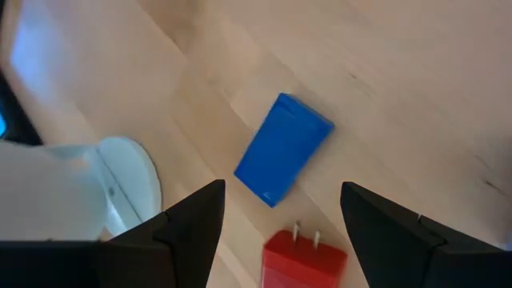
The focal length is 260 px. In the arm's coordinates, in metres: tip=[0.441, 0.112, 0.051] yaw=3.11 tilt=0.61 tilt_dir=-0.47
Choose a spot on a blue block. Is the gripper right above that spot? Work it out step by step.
Blue block: at (294, 130)
Where the gripper would land: (324, 170)
Offset right in the picture ≈ -0.013 m
Offset up in the picture ≈ 0.024 m
Picture right, in the arm's axes = (cos(yaw), sin(yaw)) = (cos(3.11), sin(3.11)) = (-1.000, 0.032)
Picture up, in the arm's axes = (-sin(yaw), cos(yaw)) = (-0.032, -1.000)
Move = offset right × picture right + offset up × picture up = -0.013 × (-1.000, 0.032) + 0.024 × (-0.032, -1.000) = (0.012, -0.024) m
Goal = tip + move = (0.441, 0.112) + (0.012, -0.024) = (0.453, 0.088) m
Distance to move = √(0.012² + (-0.024)²) = 0.027 m
Lined up (within 0.02 m)? 0.027 ≥ 0.02, so no
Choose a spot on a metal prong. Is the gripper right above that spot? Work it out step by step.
Metal prong: at (317, 233)
Where the gripper would land: (324, 170)
Offset right in the picture ≈ -0.003 m
Offset up in the picture ≈ -0.039 m
Picture right, in the arm's axes = (cos(yaw), sin(yaw)) = (cos(3.11), sin(3.11)) = (-1.000, 0.032)
Picture up, in the arm's axes = (-sin(yaw), cos(yaw)) = (-0.032, -1.000)
Move = offset right × picture right + offset up × picture up = -0.003 × (-1.000, 0.032) + (-0.039) × (-0.032, -1.000) = (0.004, 0.039) m
Goal = tip + move = (0.441, 0.112) + (0.004, 0.039) = (0.445, 0.151) m
Distance to move = √(0.004² + 0.039²) = 0.039 m
Lined up (within 0.02 m)? 0.039 ≥ 0.02, so no
